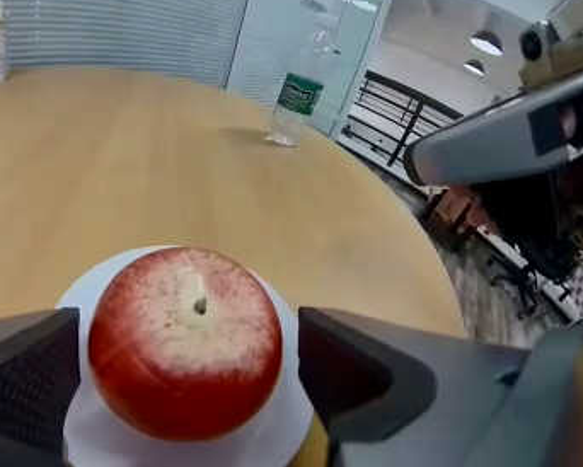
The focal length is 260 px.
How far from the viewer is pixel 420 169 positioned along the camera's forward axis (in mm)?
136

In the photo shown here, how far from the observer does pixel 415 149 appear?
5.32 inches

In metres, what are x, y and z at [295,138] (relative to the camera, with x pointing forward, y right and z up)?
(0.451, 0.014, 0.166)

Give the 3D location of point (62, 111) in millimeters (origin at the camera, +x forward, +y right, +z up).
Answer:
(245, -324, 177)

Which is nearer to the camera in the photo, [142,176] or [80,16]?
[142,176]

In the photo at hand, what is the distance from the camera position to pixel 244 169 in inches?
12.38

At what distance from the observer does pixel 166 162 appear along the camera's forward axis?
0.255 m

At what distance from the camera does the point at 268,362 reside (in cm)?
7.0

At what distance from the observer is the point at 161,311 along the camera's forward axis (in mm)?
59

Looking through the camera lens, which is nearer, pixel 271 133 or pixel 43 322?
pixel 43 322

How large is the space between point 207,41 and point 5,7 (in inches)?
32.05

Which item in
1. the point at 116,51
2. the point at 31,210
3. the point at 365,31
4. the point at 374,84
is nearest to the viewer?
the point at 31,210

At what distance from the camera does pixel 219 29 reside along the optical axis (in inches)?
36.05

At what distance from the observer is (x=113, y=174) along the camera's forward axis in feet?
0.662

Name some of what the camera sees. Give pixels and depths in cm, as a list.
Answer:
- red apple [186, 340]: 5.9 cm

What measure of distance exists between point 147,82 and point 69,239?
1.748ft

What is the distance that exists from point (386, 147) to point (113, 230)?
384.7 centimetres

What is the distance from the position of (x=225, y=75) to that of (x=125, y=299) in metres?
1.370
